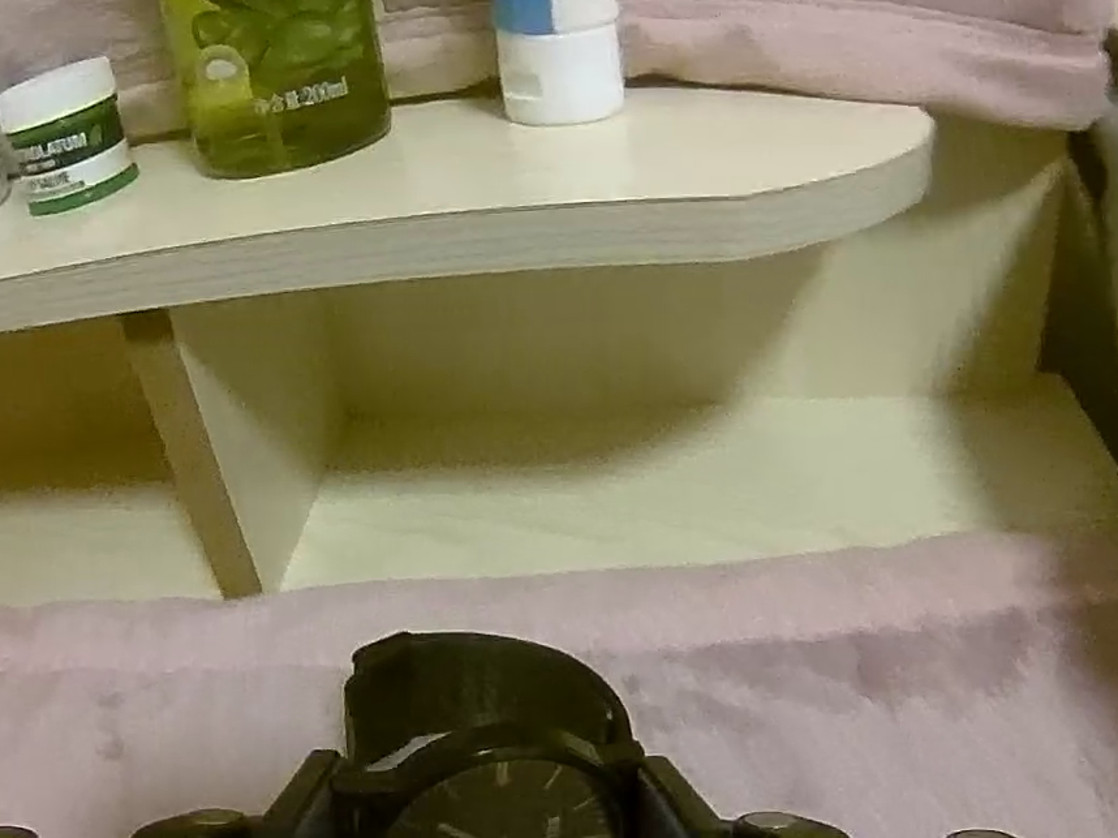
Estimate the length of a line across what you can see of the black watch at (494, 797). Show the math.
Actual size ≈ 3.7 cm
Opposite edges: (334, 777), (631, 814)
Size in the image = √((631 - 334)² + (814 - 777)²) = 299 px
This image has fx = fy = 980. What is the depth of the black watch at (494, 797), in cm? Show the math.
Depth = focal length · actual size / size in the image = 980 · 3.7 / 299 = 12.1 cm
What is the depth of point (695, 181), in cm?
16.5
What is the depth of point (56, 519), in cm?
28.1
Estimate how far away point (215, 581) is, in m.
0.24
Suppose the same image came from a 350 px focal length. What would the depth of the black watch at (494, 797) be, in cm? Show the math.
Depth = focal length · actual size / size in the image = 350 · 3.7 / 299 = 4.3 cm
